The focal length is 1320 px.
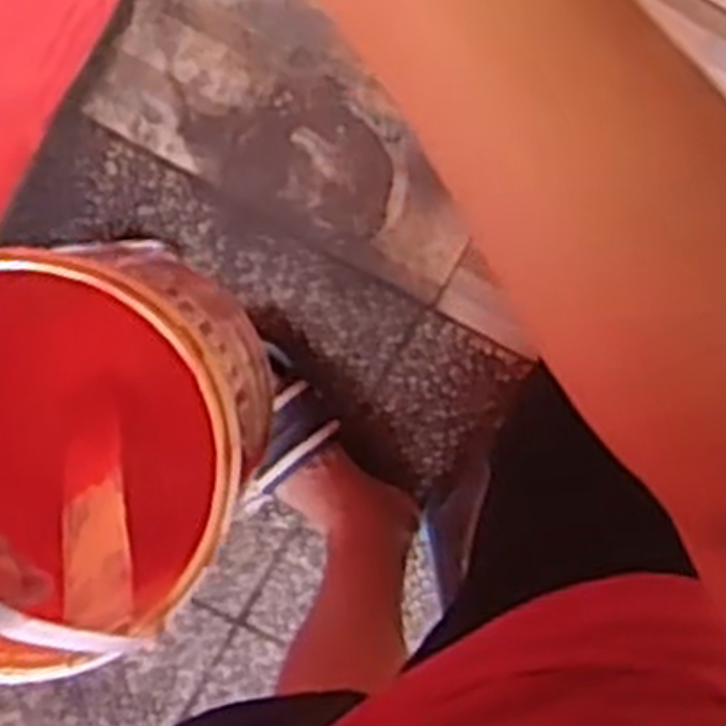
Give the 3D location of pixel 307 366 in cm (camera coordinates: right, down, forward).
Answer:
(-5.5, 0.2, 136.8)

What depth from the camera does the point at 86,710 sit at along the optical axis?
1.539m

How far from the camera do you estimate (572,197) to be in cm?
28.5

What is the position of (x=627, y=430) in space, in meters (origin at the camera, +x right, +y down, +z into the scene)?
(0.069, 0.018, 0.342)

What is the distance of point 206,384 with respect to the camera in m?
0.579

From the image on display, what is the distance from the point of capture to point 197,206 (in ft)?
4.376

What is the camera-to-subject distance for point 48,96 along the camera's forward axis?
1.216m

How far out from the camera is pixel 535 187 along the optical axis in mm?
286

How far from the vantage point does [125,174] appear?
4.361 ft

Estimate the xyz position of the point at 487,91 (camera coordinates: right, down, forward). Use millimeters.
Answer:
(25, -55, 263)

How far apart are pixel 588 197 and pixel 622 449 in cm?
9.1

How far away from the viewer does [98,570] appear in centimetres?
61.9

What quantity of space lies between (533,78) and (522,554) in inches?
20.52

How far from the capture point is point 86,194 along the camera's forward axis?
133.4cm
